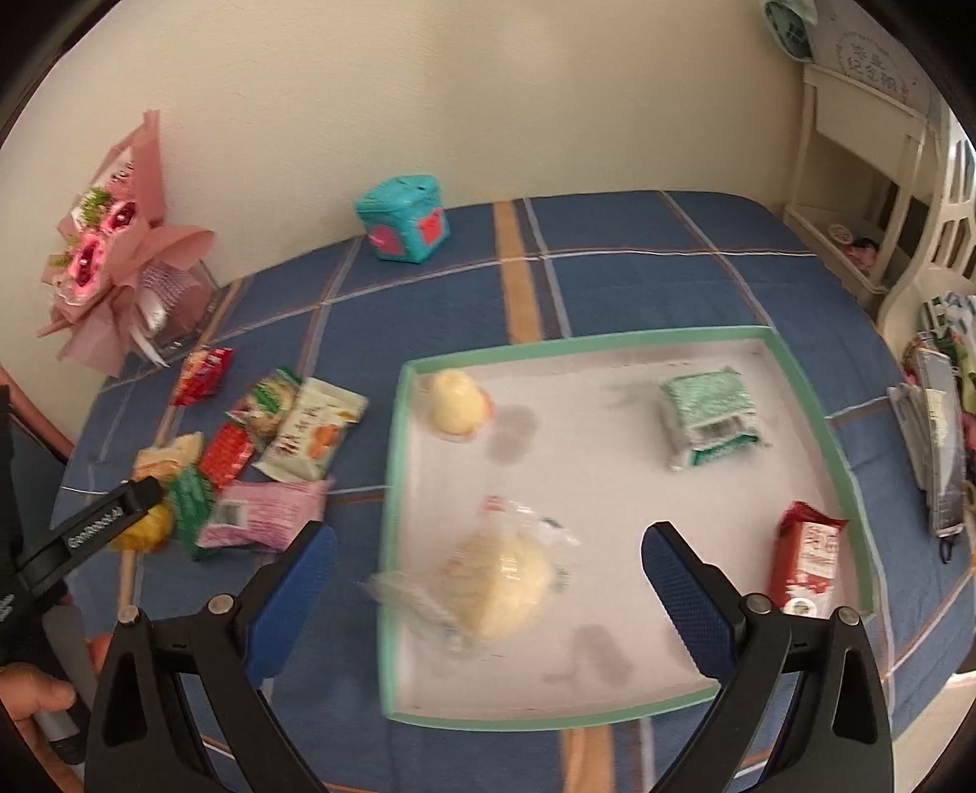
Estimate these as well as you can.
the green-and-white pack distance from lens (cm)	21
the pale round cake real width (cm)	5
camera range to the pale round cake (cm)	24
